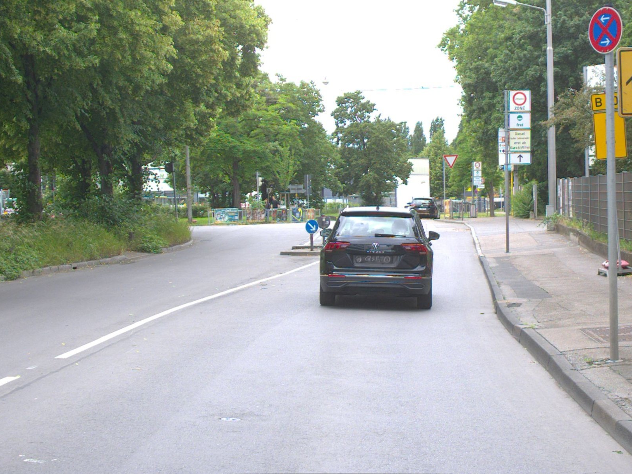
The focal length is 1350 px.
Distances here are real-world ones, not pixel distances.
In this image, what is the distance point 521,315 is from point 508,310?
8.63ft

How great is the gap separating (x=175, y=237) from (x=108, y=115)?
4.62 metres

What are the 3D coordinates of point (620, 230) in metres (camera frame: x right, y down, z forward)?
(7.26, -0.15, 32.20)

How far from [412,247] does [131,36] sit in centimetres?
1836

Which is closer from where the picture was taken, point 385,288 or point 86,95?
point 385,288

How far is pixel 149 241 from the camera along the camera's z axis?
4309cm

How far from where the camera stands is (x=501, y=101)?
245ft

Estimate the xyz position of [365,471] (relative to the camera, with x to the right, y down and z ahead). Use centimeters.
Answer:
(29, 138, 800)

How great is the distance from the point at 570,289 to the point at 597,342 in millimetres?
8910

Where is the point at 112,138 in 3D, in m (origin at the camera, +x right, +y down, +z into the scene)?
(-7.86, -3.79, 52.48)

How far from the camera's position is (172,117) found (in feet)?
161

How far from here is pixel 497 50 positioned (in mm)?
78978

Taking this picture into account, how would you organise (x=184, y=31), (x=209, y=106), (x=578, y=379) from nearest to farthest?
(x=578, y=379), (x=184, y=31), (x=209, y=106)

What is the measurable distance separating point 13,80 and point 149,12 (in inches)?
160

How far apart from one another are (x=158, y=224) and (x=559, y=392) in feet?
116

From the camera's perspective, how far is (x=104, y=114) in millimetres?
43764

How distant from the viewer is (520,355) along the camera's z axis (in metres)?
14.9

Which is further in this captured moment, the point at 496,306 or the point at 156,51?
the point at 156,51

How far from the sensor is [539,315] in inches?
739

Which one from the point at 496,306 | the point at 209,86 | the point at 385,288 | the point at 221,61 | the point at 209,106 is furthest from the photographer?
the point at 209,106

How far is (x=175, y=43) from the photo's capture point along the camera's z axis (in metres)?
35.9

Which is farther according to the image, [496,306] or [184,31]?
[184,31]

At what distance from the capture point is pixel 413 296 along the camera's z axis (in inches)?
813
